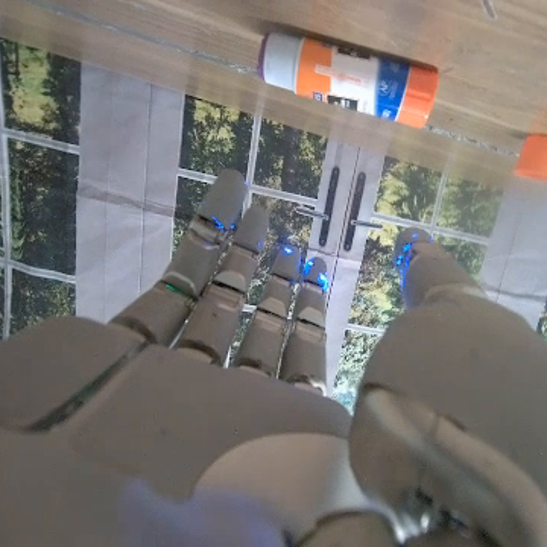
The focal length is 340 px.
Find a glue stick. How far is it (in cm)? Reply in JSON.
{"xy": [380, 85], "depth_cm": 18.8}
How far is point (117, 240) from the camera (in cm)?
56.2
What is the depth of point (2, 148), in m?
0.52
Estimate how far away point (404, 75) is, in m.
0.19
